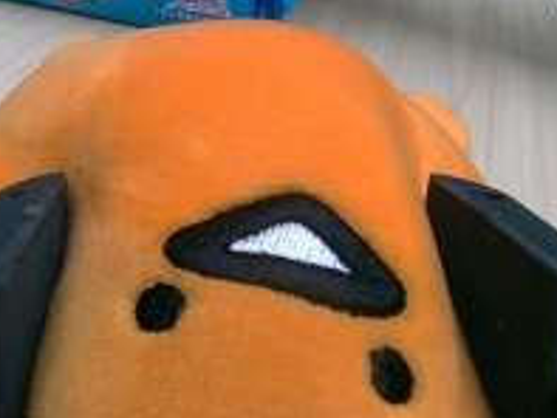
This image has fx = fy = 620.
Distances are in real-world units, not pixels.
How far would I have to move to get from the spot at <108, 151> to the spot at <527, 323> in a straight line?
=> 0.059 m
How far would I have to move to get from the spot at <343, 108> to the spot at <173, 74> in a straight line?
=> 0.026 m
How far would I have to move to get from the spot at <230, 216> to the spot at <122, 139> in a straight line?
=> 0.020 m
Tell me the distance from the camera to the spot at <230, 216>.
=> 0.082 m
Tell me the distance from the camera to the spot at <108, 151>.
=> 0.087 m
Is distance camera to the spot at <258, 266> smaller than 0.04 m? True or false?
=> false
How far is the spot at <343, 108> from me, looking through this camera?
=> 0.093 m
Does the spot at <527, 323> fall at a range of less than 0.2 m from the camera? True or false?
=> true
